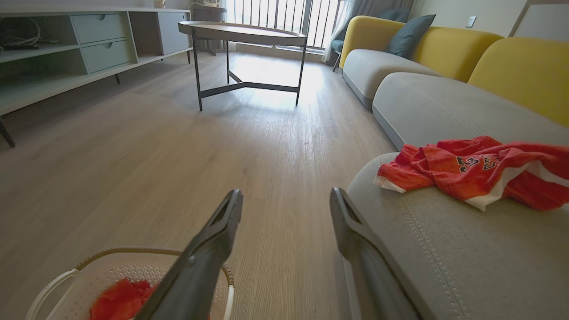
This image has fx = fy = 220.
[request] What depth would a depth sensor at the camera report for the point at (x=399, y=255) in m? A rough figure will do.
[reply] ~0.3 m
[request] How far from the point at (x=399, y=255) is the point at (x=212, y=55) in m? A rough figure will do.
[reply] ~3.2 m
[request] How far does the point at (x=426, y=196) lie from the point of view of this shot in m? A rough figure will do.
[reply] ~0.3 m
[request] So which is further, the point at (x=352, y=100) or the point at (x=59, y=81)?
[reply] The point at (x=352, y=100)
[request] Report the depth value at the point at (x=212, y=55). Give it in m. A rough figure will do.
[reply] ~2.9 m
